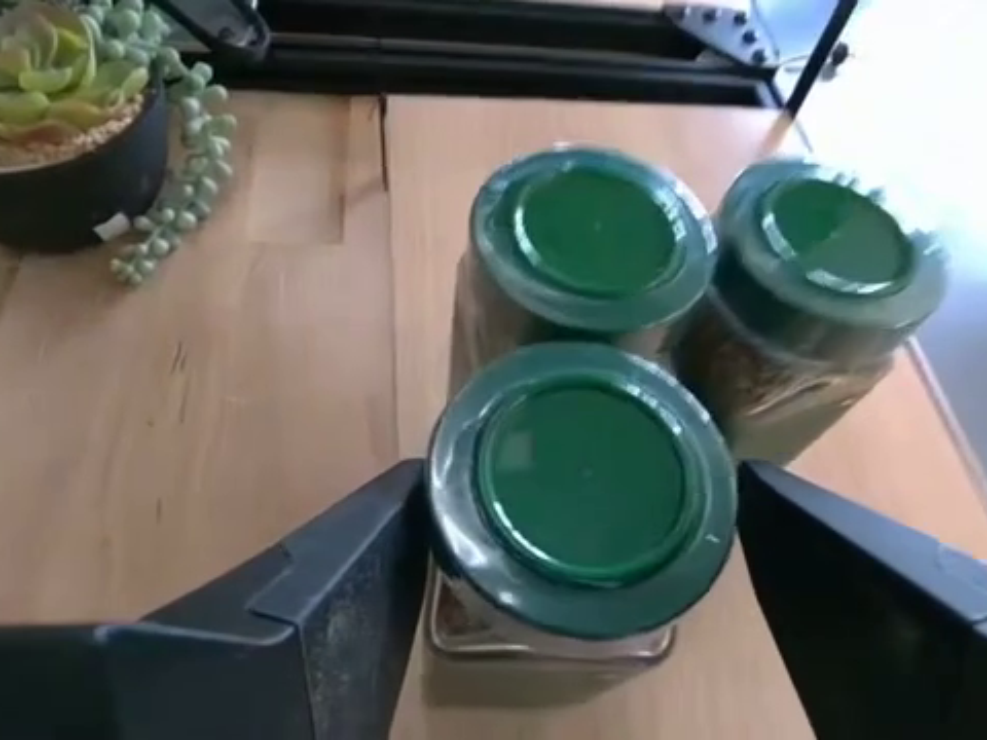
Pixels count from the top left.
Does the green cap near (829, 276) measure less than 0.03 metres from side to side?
Nope.

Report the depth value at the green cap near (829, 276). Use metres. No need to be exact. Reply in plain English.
0.12 metres.

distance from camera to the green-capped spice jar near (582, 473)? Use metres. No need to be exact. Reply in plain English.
Roughly 0.09 metres from the viewpoint.

